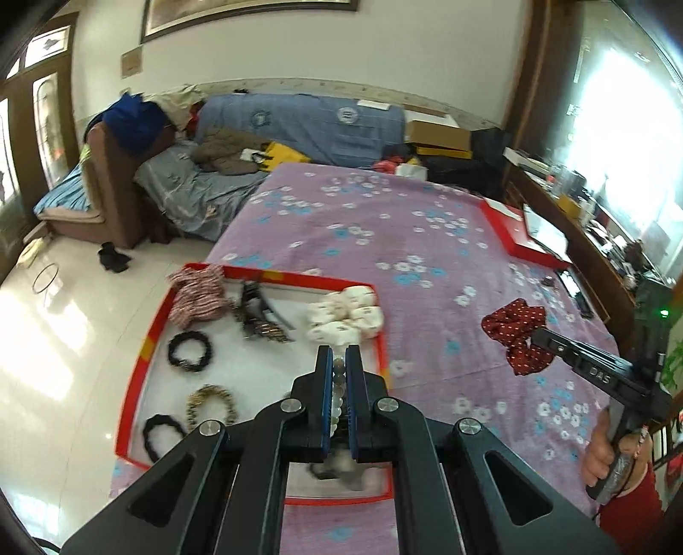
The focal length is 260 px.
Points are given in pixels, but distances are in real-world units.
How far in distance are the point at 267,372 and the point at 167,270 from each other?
57.59 inches

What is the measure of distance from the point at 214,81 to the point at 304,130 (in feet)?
3.178

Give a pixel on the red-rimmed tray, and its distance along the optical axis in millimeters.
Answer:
(299, 280), 345 millimeters

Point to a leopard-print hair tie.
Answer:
[212,404]

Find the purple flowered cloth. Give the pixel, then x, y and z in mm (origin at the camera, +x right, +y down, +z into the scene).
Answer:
(406, 256), at (117, -51, 455)

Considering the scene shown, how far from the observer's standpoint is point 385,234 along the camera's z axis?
1.620ft

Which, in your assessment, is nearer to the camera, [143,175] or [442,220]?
[442,220]

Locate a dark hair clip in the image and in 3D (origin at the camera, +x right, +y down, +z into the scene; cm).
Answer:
(256, 314), at (-8.9, 3.1, 27.2)

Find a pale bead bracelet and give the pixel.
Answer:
(337, 399)

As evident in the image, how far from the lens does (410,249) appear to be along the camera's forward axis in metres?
0.473

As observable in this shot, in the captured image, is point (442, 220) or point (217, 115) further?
point (217, 115)

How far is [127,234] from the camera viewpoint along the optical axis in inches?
51.70

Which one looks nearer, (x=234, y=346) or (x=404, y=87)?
(x=234, y=346)

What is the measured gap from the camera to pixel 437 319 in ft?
1.189

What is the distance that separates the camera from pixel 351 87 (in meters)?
1.439

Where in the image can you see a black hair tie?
[160,436]

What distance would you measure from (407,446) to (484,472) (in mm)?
24

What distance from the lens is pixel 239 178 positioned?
1.329 meters

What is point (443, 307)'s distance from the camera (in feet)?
1.249

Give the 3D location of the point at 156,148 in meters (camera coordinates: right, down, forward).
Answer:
(-1.205, -0.898, 1.239)

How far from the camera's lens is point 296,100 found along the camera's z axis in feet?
4.582

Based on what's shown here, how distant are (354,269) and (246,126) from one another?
157.9 centimetres

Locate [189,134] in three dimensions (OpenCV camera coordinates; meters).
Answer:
(-1.100, -1.102, 1.456)
